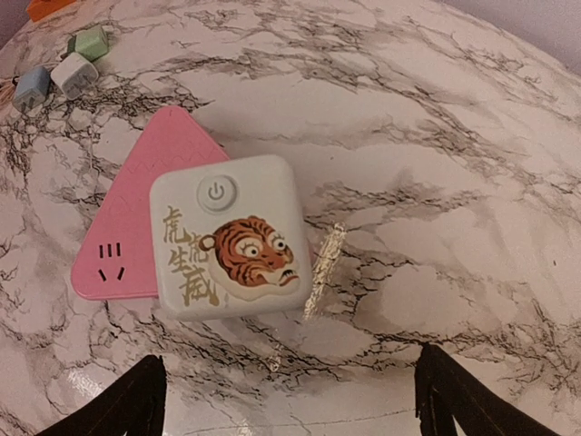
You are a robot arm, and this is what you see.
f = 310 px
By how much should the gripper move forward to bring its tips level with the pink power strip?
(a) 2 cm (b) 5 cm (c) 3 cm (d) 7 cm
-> d
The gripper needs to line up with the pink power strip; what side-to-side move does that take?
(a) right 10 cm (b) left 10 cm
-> b
